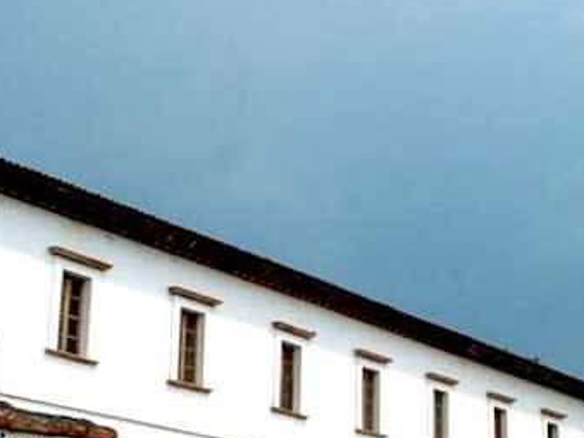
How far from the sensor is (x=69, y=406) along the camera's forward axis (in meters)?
18.6

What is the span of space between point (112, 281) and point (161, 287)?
39.1 inches

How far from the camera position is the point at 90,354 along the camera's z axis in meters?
19.2

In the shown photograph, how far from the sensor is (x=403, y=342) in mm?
25582

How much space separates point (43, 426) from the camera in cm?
436

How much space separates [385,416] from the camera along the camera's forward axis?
24.7 m

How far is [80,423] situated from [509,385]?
81.8 ft

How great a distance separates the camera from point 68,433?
4.42 metres

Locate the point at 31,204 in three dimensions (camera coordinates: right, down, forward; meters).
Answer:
(-3.59, -0.19, 18.77)

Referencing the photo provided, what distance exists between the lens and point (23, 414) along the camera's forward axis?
4350 millimetres

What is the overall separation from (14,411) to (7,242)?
14.3 metres

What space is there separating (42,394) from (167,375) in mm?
2511

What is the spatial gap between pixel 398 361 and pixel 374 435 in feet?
5.73

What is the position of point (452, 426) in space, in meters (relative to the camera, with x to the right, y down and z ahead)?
(3.25, 4.23, 26.46)

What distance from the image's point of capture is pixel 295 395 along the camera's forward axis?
22.7 meters

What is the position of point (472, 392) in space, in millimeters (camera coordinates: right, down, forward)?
(3799, 3648, 27370)

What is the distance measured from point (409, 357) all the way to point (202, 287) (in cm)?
592

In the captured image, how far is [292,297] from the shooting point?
22996mm
